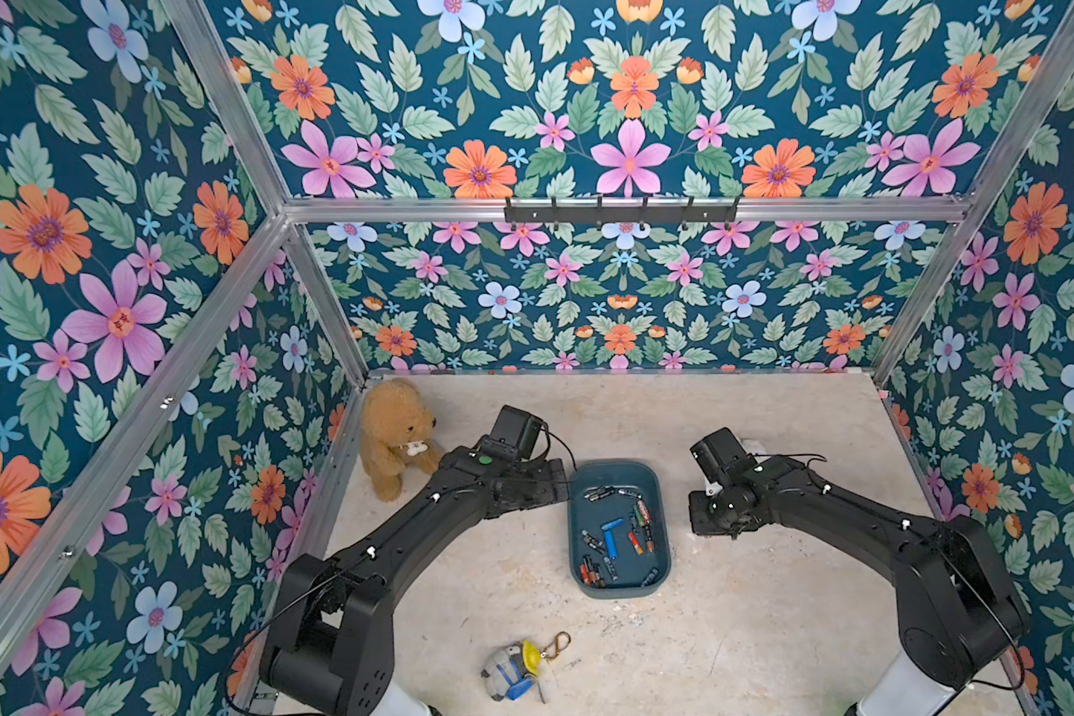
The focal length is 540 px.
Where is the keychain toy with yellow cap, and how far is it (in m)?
(511, 673), 0.787 m
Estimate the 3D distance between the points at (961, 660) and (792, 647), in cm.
42.5
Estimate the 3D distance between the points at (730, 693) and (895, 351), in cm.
82.4
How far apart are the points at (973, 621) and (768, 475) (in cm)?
24.7
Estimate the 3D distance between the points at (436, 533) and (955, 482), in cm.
95.4
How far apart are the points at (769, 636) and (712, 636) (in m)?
0.09
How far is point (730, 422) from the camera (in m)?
1.14
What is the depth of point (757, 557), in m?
0.95
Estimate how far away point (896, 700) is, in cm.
58.9
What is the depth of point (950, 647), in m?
0.46
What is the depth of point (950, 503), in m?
1.04
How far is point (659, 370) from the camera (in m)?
1.26
